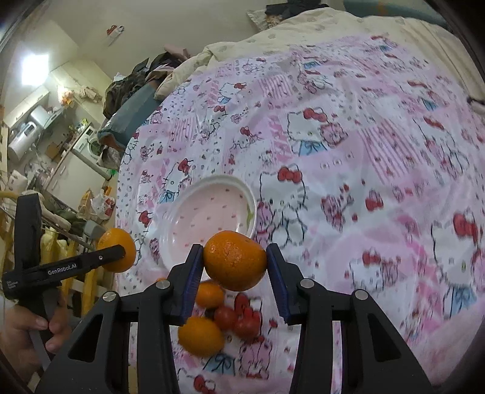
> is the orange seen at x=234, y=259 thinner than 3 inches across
Yep.
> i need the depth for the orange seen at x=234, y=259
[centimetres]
10.9 centimetres.
